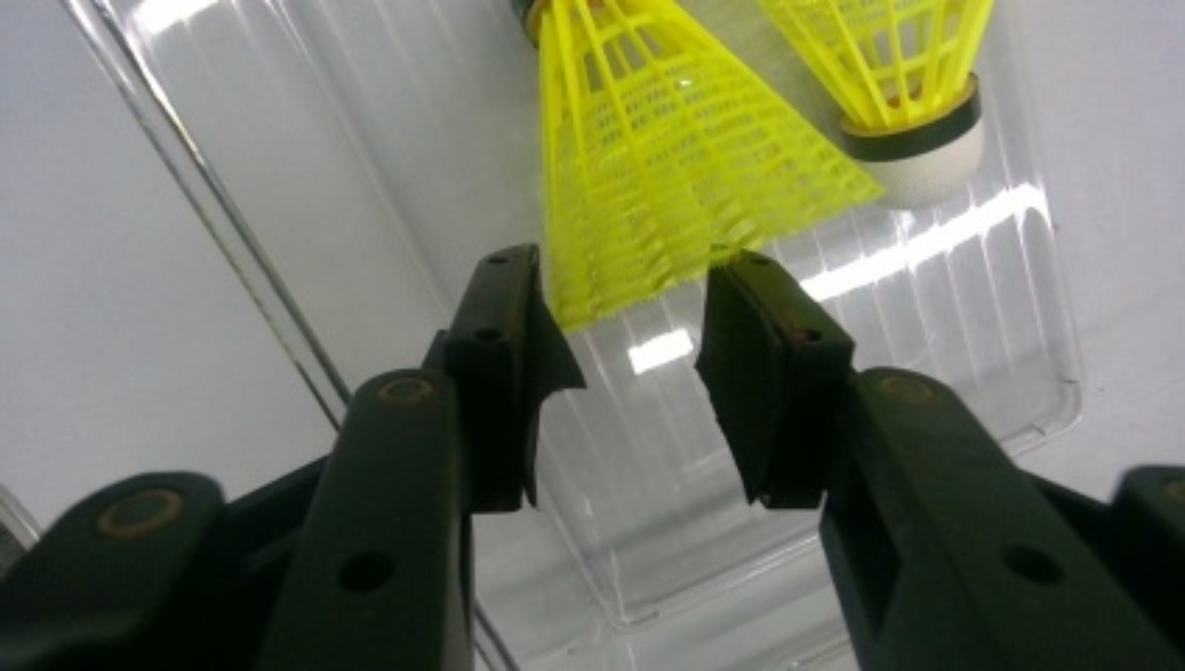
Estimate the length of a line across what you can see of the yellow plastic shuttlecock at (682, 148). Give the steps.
True size ≈ 5.1 cm
Edge pixels: (542, 165), (817, 133)
Apparent size = √((817 − 542)² + (165 − 133)²) = 277 px
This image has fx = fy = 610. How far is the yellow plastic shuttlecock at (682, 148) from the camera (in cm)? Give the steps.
Depth = focal length × true size ÷ apparent size = 610 × 5.1 ÷ 277 = 11.2 cm
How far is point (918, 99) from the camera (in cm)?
11.8
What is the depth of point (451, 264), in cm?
14.4
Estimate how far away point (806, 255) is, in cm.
15.5
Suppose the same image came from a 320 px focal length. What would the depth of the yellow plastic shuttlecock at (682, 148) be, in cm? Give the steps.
Depth = focal length × true size ÷ apparent size = 320 × 5.1 ÷ 277 = 5.9 cm
